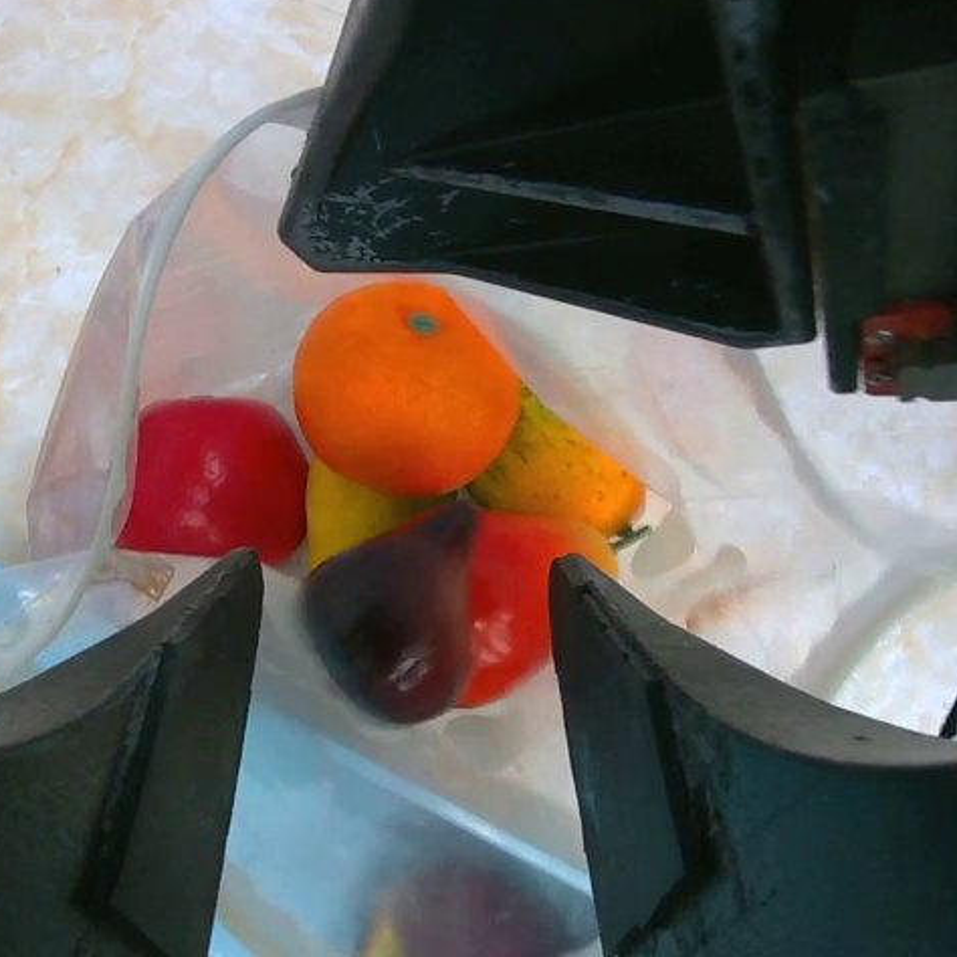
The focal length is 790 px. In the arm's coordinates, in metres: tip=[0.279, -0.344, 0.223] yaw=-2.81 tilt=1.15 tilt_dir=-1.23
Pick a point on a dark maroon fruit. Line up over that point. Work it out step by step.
Dark maroon fruit: pixel (384, 604)
Where the gripper would land: (410, 602)
Error right in the image ≈ -0.007 m
Error up in the image ≈ -0.001 m
Image right, in the arm's axes = (cos(yaw), sin(yaw)) = (cos(-2.81), sin(-2.81)) = (-0.946, -0.326)
Image up, in the arm's axes = (-sin(yaw), cos(yaw)) = (0.326, -0.946)
Move = error right × image right + error up × image up = -0.007 × (-0.946, -0.326) + (-0.001) × (0.326, -0.946) = (0.006, 0.003) m
New position = tip + move = (0.279, -0.344) + (0.006, 0.003) = (0.285, -0.341) m
Length of the move = √(0.006² + 0.003²) = 0.007 m
Lined up already (within 0.02 m)? 0.007 < 0.02, so yes
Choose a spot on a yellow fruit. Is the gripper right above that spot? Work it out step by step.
Yellow fruit: pixel (550, 473)
Where the gripper would land: (410, 602)
Error right in the image ≈ 0.046 m
Error up in the image ≈ 0.050 m
Image right, in the arm's axes = (cos(yaw), sin(yaw)) = (cos(-2.81), sin(-2.81)) = (-0.946, -0.326)
Image up, in the arm's axes = (-sin(yaw), cos(yaw)) = (0.326, -0.946)
Move = error right × image right + error up × image up = 0.046 × (-0.946, -0.326) + 0.050 × (0.326, -0.946) = (-0.027, -0.062) m
New position = tip + move = (0.279, -0.344) + (-0.027, -0.062) = (0.252, -0.406) m
Length of the move = √((-0.027)² + (-0.062)²) = 0.068 m
Lined up (within 0.02 m)? 0.068 ≥ 0.02, so no
